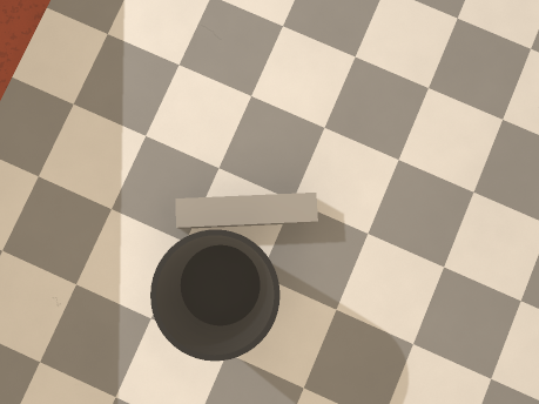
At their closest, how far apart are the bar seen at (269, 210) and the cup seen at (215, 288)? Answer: 7 millimetres
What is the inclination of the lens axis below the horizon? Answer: 84°
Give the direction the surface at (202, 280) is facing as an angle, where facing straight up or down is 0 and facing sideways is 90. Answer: 0°
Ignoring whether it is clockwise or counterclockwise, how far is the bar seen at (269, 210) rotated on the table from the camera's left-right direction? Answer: 3°
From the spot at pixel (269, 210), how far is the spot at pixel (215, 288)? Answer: 62 millimetres
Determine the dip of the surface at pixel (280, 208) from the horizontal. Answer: 0°
